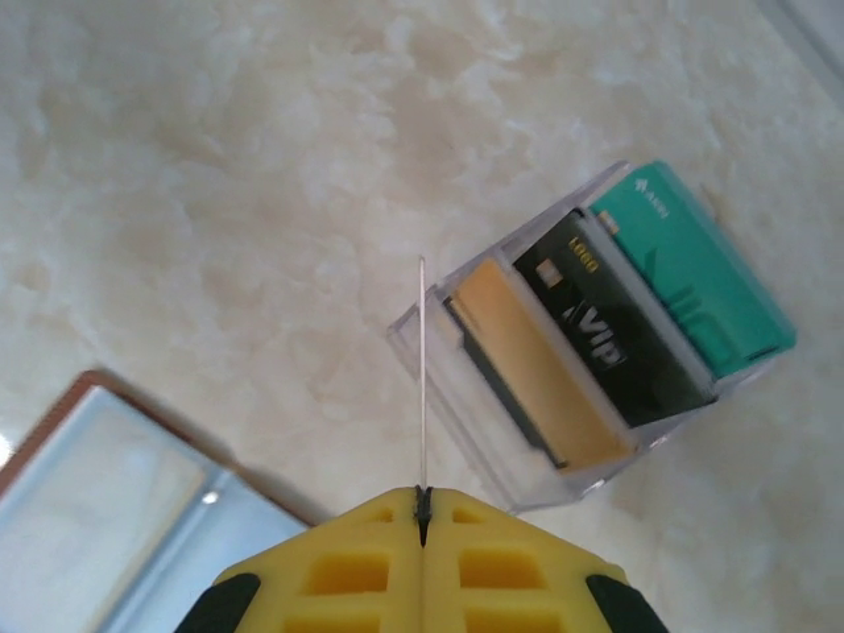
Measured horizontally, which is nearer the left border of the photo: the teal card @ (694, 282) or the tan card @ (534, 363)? the tan card
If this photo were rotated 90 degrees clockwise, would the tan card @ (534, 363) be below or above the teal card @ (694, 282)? above
